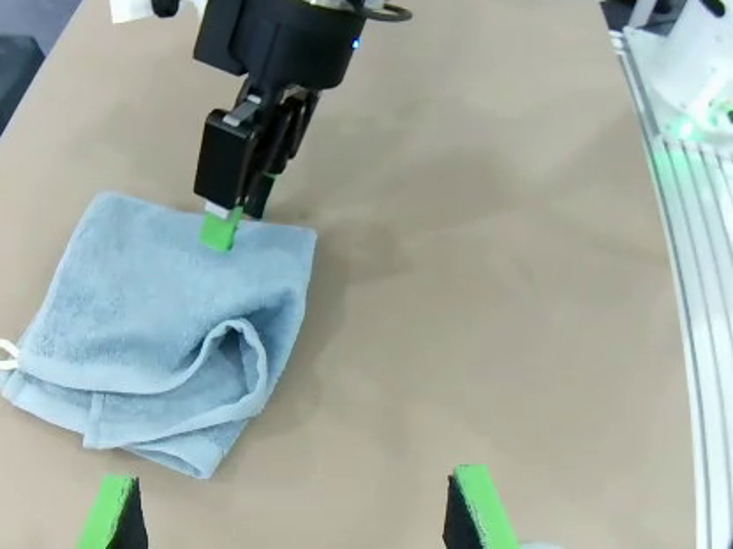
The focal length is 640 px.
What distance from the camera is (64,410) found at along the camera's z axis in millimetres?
385

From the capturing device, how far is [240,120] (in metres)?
0.34

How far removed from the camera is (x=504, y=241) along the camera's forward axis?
0.50 meters

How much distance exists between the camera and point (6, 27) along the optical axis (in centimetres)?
196.6

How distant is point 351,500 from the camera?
0.38m

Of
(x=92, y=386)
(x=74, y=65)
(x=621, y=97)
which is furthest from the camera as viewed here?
(x=621, y=97)

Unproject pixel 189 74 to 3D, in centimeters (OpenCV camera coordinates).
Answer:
(-16.3, -19.1, 56.9)

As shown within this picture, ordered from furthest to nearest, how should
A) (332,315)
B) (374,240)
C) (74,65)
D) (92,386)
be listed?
(74,65) > (374,240) > (332,315) > (92,386)

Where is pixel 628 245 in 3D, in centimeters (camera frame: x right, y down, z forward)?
(22.1, -2.7, 51.1)

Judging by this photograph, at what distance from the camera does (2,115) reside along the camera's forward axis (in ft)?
3.97

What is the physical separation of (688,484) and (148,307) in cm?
40.8

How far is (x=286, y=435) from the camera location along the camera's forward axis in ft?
1.30

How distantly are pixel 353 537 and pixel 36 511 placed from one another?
20.4cm

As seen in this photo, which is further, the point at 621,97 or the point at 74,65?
the point at 621,97

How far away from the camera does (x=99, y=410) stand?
388mm

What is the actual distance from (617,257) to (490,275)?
117 mm

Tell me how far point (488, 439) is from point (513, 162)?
0.25m

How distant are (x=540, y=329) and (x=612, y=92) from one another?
0.31 meters

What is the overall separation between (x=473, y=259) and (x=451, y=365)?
91mm

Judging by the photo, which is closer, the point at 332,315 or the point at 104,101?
the point at 332,315

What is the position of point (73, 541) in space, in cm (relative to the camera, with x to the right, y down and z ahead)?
(-18.0, 16.5, 34.3)

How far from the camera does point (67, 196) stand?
48.3cm

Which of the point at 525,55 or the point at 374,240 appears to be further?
the point at 525,55
